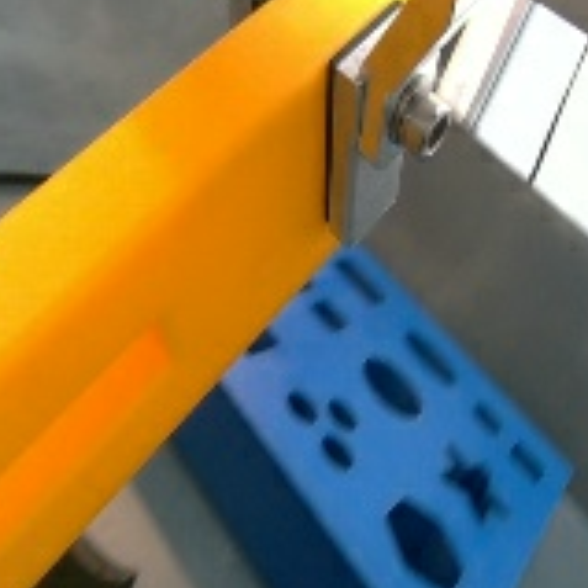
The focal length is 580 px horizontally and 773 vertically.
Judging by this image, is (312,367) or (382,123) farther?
(312,367)

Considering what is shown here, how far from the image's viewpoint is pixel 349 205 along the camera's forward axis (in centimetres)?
13.6

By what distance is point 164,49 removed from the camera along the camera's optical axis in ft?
1.73

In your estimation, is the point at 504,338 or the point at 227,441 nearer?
the point at 227,441

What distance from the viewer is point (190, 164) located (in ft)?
0.35

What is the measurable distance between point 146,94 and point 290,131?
419 millimetres

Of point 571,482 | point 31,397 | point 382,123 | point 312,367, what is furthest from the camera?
point 571,482

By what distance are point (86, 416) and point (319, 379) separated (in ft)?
0.74

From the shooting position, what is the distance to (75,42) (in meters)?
0.45

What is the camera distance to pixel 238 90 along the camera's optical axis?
115 mm

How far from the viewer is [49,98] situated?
432 mm

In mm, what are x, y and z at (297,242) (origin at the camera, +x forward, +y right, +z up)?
(142, 1, 10)

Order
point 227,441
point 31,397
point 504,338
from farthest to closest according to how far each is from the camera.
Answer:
1. point 504,338
2. point 227,441
3. point 31,397

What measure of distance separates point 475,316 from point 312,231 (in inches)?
16.73

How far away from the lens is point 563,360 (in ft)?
1.64

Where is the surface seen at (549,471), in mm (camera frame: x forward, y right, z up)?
(398, 176, -92)

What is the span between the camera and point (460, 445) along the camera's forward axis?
1.193ft

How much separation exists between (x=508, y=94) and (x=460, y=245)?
0.14 m

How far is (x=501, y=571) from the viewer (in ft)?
0.99

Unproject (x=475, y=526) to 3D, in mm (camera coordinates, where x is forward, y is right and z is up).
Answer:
(317, 99, -96)

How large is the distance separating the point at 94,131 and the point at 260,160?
0.38 meters

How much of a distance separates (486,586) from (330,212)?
0.696ft

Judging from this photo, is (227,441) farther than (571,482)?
No
